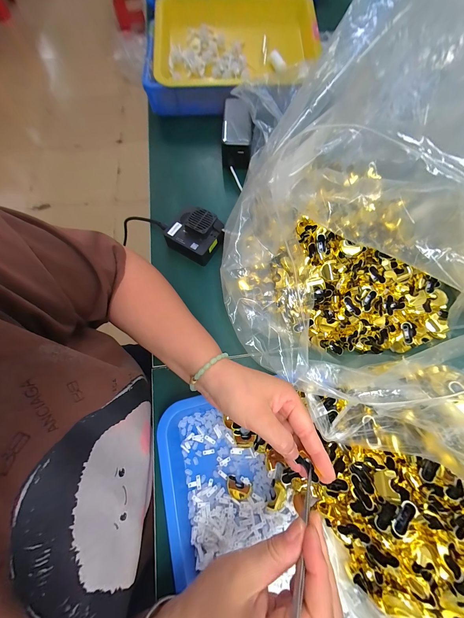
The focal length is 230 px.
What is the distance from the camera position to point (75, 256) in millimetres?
226

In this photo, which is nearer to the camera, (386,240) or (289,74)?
(386,240)

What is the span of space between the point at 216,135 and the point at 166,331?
1.416ft

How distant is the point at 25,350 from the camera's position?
0.156 m

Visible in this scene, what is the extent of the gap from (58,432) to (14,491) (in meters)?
0.039

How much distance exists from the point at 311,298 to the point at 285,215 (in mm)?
121

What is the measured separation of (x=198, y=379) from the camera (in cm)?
24.2

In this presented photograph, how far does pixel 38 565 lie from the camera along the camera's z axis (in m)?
0.156

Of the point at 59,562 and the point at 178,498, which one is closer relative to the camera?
the point at 59,562

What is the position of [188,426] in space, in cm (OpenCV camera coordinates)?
(-5.6, 15.1, 29.5)

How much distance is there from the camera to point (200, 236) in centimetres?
35.3

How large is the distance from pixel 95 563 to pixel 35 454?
0.100 meters

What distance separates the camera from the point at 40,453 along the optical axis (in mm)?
172

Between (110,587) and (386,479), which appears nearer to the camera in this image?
(110,587)

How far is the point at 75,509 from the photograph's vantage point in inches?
7.10

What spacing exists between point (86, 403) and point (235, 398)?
0.129 meters

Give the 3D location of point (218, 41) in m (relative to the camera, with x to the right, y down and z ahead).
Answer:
(-0.028, -0.545, 0.469)

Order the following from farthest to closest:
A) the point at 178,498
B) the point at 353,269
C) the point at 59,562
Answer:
the point at 353,269, the point at 178,498, the point at 59,562

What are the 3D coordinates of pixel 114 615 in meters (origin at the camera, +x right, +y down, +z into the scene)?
(-0.092, 0.239, 0.179)

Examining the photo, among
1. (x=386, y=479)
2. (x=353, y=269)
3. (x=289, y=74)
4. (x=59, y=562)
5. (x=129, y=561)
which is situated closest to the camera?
(x=59, y=562)

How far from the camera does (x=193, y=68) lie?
0.464 metres

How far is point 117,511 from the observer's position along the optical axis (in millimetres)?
204

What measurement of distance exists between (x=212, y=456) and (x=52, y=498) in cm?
16.3
